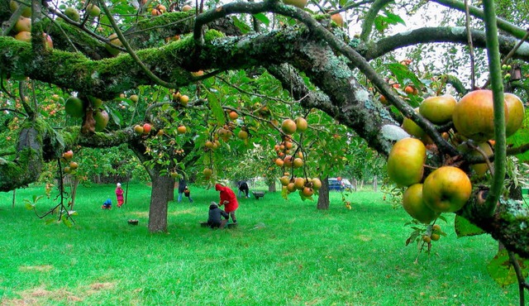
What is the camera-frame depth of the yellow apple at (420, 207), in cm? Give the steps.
Edges: (408, 187), (428, 224)
Actual size parallel to the image plane ≈ 8.2 cm
Size in pixels = √((428 - 408)² + (224 - 187)²) = 42 px
Focal length ≈ 380 px
Distance = focal length × actual size / size in pixels = 380 × 8.2 / 42 = 74.2 cm
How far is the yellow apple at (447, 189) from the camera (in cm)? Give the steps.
Edges: (422, 189), (472, 189)
Actual size parallel to the image plane ≈ 8.3 cm
Size in pixels = 472 - 422 = 50 px
Distance = focal length × actual size / size in pixels = 380 × 8.3 / 50 = 63.1 cm
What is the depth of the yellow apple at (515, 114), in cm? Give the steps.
Edges: (509, 92), (511, 135)
Actual size parallel to the image plane ≈ 7.6 cm
Size in pixels = √((511 - 509)² + (135 - 92)²) = 43 px
Distance = focal length × actual size / size in pixels = 380 × 7.6 / 43 = 67.2 cm
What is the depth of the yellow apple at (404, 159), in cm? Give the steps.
Edges: (407, 137), (407, 186)
Actual size parallel to the image plane ≈ 9.1 cm
Size in pixels = 186 - 137 = 49 px
Distance = focal length × actual size / size in pixels = 380 × 9.1 / 49 = 70.6 cm
